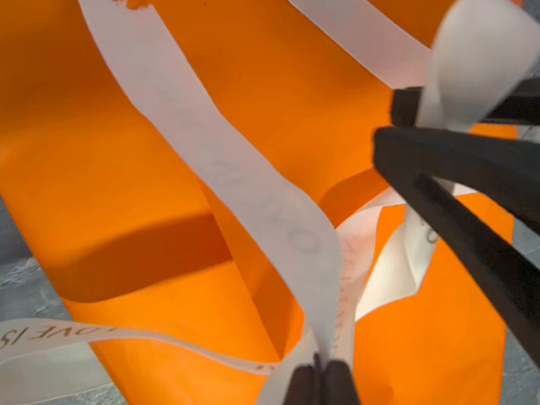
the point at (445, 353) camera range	0.263 m
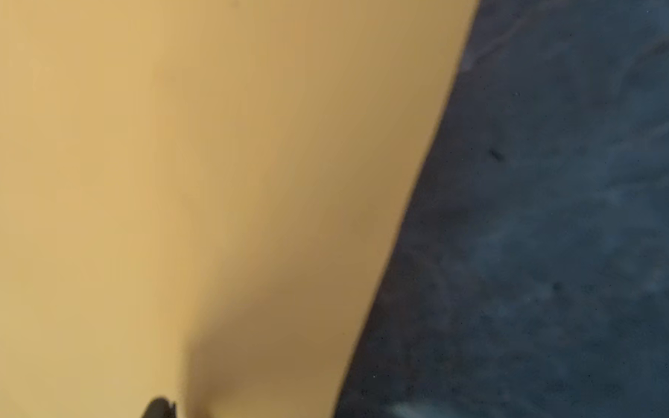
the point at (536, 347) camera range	0.082 m
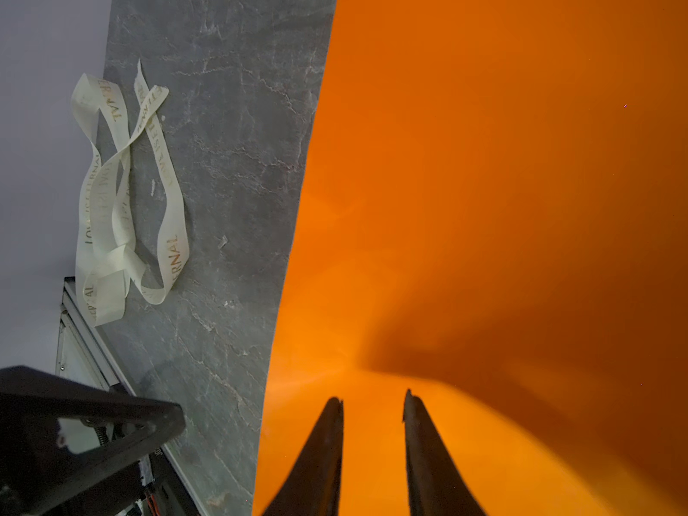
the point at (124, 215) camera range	0.353 m
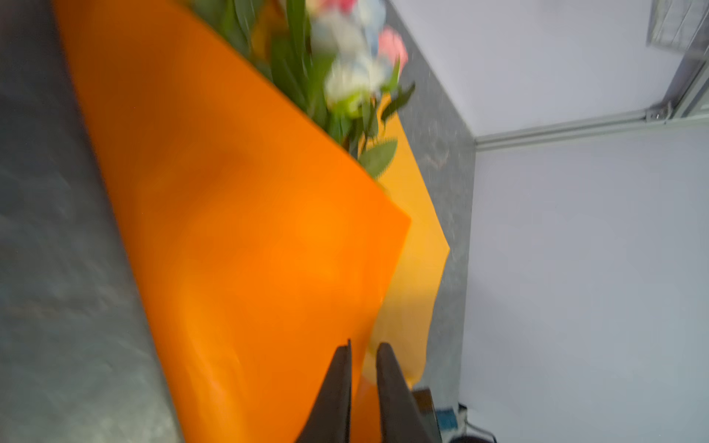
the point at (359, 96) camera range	0.192 m
